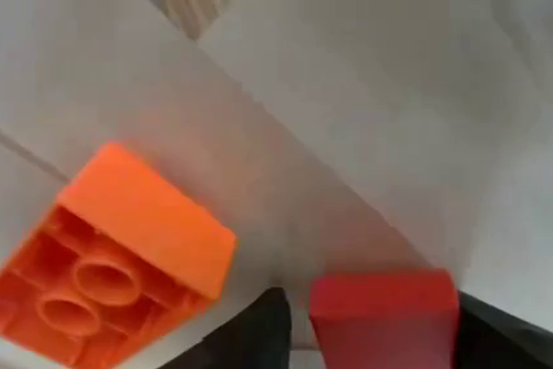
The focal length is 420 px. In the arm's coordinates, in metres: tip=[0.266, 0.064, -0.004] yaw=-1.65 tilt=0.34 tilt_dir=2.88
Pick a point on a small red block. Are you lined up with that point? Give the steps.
Small red block: pixel (383, 332)
Where the gripper would land: (373, 307)
Gap right in the picture ≈ 0.003 m
Gap up in the picture ≈ 0.002 m
Picture right, in the arm's axes = (cos(yaw), sin(yaw)) = (cos(-1.65), sin(-1.65)) = (-0.079, -0.997)
Picture up, in the arm's axes = (-sin(yaw), cos(yaw)) = (0.997, -0.079)
Move = gap right · picture right + gap up · picture up = 0.003 · (-0.079, -0.997) + 0.002 · (0.997, -0.079) = (0.002, -0.003) m
Target = tip + move = (0.266, 0.064) + (0.002, -0.003) = (0.268, 0.061) m
Distance to move = √(0.002² + (-0.003)²) = 0.004 m
Lined up (within 0.02 m)? 0.004 < 0.02, so yes
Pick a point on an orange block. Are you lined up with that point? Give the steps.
Orange block: pixel (99, 263)
Where the gripper would land: (373, 307)
Gap right in the picture ≈ -0.054 m
Gap up in the picture ≈ 0.030 m
Picture right, in the arm's axes = (cos(yaw), sin(yaw)) = (cos(-1.65), sin(-1.65)) = (-0.079, -0.997)
Picture up, in the arm's axes = (-sin(yaw), cos(yaw)) = (0.997, -0.079)
Move = gap right · picture right + gap up · picture up = -0.054 · (-0.079, -0.997) + 0.030 · (0.997, -0.079) = (0.034, 0.051) m
Target = tip + move = (0.266, 0.064) + (0.034, 0.051) = (0.300, 0.115) m
Distance to move = √(0.034² + 0.051²) = 0.061 m
Lined up (within 0.02 m)? 0.061 ≥ 0.02, so no
